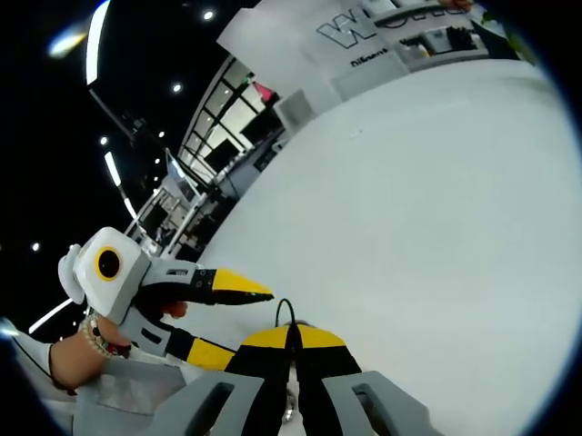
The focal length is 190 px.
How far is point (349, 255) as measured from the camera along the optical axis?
0.185 meters

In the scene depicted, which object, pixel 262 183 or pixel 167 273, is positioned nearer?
pixel 167 273

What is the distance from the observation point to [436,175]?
16.3cm

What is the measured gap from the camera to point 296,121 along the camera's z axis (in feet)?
4.960

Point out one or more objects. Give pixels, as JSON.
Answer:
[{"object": "thin black rubber ring", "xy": [283, 304]}]

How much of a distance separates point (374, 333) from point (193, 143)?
5.524 metres

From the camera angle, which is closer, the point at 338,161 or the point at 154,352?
the point at 154,352

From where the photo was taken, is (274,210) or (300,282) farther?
(274,210)

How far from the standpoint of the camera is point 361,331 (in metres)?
0.125

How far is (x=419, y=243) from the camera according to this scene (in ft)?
0.451

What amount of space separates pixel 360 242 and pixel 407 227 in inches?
2.01

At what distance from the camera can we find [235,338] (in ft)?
0.685

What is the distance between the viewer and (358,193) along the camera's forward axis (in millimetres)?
240

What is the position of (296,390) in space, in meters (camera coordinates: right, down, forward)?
(0.002, 0.129, 0.118)

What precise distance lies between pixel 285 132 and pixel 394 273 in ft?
7.574

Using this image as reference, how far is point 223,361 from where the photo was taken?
0.099 m

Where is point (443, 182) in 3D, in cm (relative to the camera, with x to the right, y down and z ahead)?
(15.8, -5.3, 15.2)

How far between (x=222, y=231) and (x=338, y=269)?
49.0 centimetres
